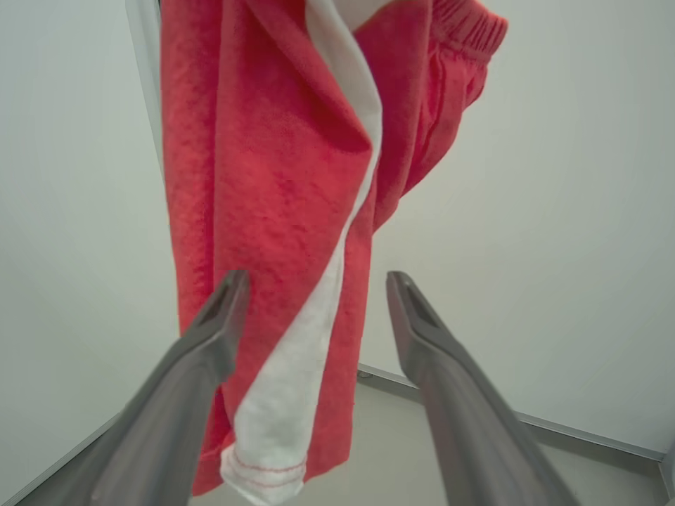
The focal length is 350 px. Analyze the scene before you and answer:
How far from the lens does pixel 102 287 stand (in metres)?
0.59

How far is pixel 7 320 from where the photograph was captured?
1.497 ft

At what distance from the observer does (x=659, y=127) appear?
0.46 m

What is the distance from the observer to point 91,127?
55.2 cm

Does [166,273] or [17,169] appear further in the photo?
[166,273]

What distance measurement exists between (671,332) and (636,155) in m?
0.27

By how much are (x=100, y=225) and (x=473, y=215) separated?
0.64 meters

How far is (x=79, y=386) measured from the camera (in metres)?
0.55

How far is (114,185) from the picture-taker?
59.6 centimetres

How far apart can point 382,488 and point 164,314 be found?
0.56m

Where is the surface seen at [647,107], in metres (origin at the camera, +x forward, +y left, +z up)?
(0.458, -0.380, 0.178)

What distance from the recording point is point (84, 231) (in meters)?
0.55

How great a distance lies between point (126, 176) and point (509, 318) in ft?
2.41

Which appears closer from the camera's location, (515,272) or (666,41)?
(666,41)

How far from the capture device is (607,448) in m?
0.65

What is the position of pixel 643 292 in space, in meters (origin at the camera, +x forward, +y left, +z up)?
(0.532, -0.447, -0.059)
